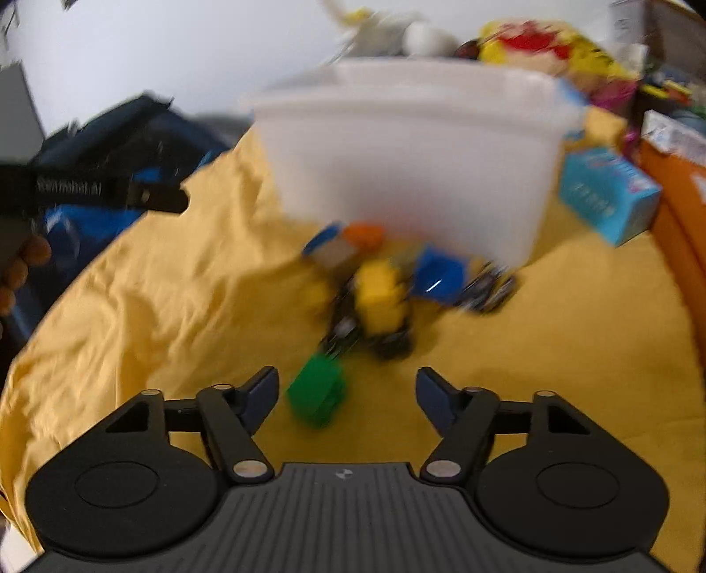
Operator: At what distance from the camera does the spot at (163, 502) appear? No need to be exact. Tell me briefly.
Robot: 41 millimetres.
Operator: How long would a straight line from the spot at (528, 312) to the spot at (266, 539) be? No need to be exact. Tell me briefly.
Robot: approx 227 millimetres
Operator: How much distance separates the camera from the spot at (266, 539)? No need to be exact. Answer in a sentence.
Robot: That's 38 millimetres.
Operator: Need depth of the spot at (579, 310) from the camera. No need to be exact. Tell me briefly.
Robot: 205 millimetres from the camera.
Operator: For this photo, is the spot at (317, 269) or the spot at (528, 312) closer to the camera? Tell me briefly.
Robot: The spot at (528, 312), by the look of it.
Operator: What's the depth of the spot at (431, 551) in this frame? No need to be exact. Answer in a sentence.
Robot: It's 36 millimetres away.
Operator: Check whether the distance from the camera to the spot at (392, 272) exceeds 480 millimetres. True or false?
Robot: False
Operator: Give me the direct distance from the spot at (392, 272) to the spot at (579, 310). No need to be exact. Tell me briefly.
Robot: Roughly 149 millimetres in a straight line.
